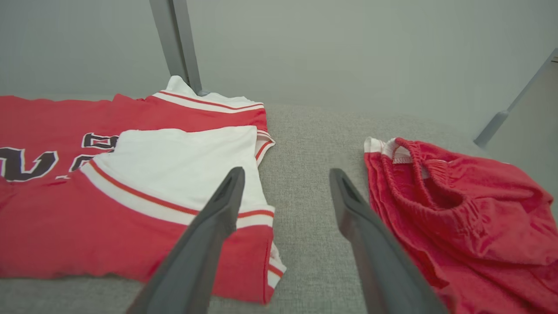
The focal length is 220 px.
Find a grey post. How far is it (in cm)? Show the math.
Position in the image: (176, 44)
Opposite edges: (162, 50), (193, 43)
Size in the image = √((193 - 162)² + (50 - 43)²) = 32 px
True size ≈ 7.9 cm
Depth = focal length · true size / size in the image = 220 · 7.9 / 32 = 54.3 cm
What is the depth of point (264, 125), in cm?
25.9
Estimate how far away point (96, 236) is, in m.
0.141
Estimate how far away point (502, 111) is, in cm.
65.0
